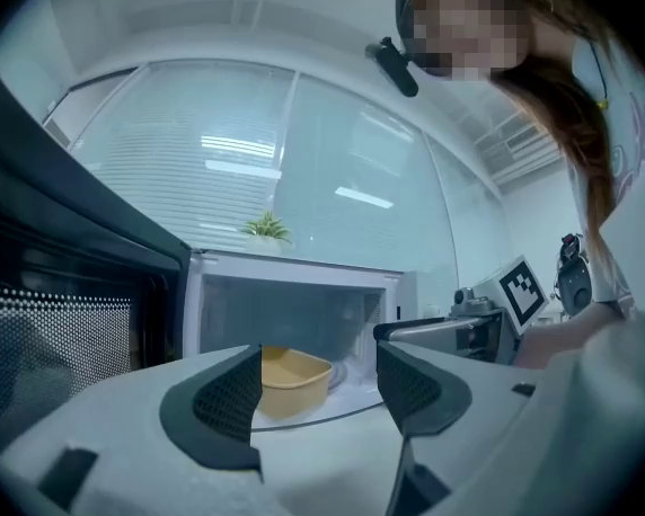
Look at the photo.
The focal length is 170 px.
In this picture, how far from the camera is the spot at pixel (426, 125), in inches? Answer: 47.9 inches
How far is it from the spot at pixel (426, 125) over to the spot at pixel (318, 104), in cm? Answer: 116.6 centimeters
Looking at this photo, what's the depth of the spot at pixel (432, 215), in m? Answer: 0.883 meters
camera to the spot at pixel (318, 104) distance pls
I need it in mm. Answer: 746 millimeters
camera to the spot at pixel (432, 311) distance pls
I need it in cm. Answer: 27.4 centimeters
